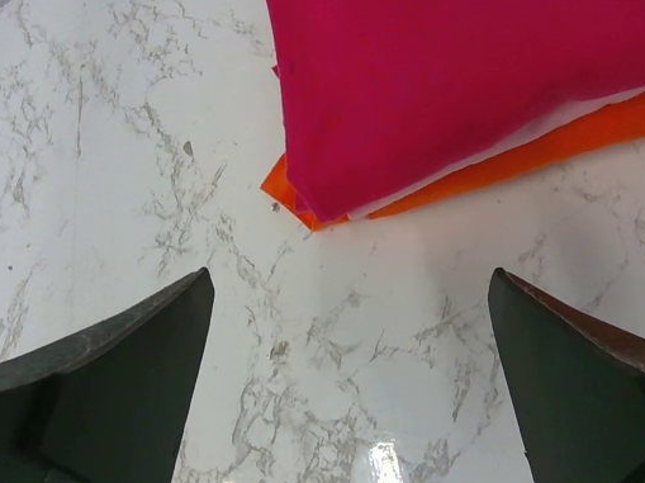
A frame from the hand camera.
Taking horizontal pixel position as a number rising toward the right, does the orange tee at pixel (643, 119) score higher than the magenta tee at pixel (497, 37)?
yes
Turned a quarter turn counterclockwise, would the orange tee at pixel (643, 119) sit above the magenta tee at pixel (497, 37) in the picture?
yes
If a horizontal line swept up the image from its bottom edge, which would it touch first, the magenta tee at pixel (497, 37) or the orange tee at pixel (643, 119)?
the orange tee
